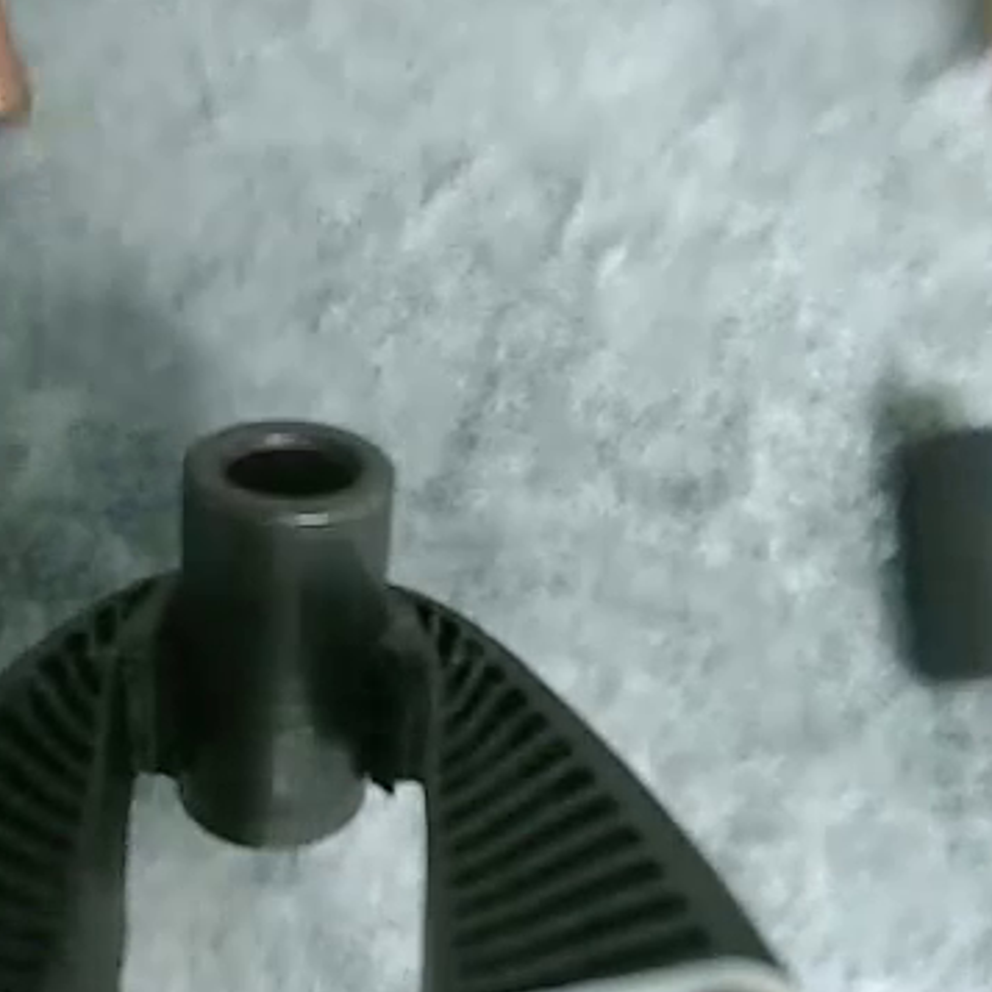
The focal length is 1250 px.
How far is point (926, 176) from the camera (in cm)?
19.8
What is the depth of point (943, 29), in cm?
20.8
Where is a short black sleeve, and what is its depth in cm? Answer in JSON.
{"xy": [284, 546], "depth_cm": 10.0}
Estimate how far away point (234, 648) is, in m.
0.105
